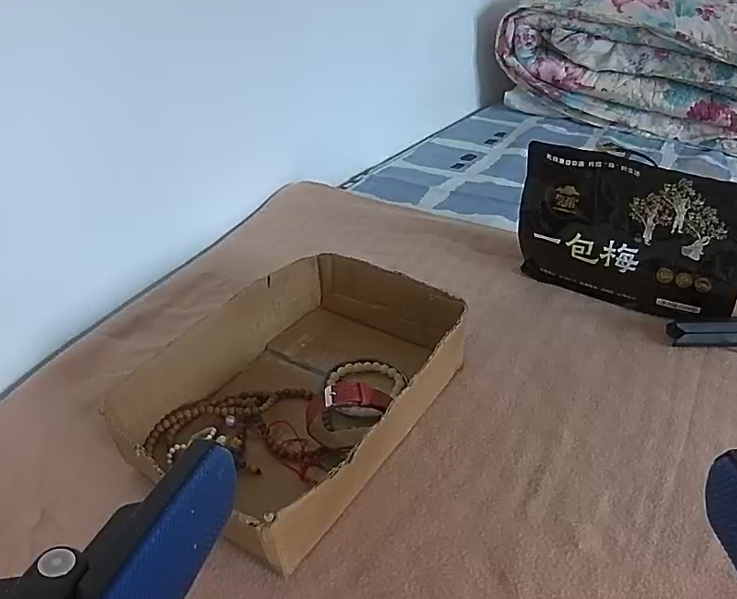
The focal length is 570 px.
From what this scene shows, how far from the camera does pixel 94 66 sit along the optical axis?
18.85 inches

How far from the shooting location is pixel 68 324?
1.774 feet

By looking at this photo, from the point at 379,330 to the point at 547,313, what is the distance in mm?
166

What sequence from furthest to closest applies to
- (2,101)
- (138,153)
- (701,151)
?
(701,151), (138,153), (2,101)

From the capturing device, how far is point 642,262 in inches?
19.81

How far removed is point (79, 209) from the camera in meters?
0.519

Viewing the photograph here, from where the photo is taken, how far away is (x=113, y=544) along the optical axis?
3.15 inches

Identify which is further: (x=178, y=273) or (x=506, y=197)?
(x=506, y=197)

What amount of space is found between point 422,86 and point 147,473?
2.832 feet

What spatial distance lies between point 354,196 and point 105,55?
0.381 metres

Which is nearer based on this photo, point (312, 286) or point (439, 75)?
point (312, 286)

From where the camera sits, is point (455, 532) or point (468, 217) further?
point (468, 217)

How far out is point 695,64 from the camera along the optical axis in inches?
36.82

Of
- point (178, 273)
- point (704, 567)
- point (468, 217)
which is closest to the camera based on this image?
point (704, 567)

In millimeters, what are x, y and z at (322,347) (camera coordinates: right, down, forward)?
(-41, 42, 500)

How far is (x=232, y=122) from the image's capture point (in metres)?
0.662

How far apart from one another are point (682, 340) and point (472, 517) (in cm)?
27.5

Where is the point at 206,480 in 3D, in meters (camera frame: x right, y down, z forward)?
(-0.032, 0.034, 0.103)

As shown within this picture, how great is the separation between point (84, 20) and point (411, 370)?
0.447 metres

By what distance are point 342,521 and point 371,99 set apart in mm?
709

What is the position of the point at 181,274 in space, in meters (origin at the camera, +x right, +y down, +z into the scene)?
(-0.213, -0.027, 0.623)

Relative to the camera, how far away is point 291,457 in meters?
0.396

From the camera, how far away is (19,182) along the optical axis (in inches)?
17.79
